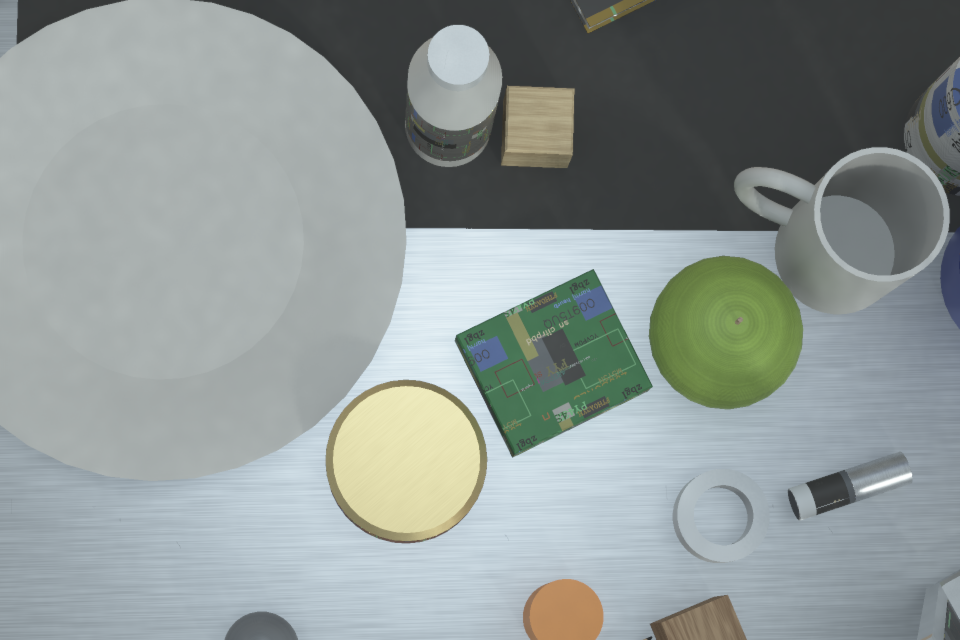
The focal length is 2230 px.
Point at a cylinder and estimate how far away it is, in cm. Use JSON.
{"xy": [563, 612], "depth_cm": 114.0}
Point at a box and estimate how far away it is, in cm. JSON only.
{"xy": [553, 363], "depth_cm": 118.6}
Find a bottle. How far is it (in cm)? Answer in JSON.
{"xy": [452, 96], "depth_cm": 110.3}
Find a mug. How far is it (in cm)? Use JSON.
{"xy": [860, 223], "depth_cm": 122.7}
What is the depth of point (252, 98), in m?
1.216
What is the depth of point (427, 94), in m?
1.111
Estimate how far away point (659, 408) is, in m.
1.211
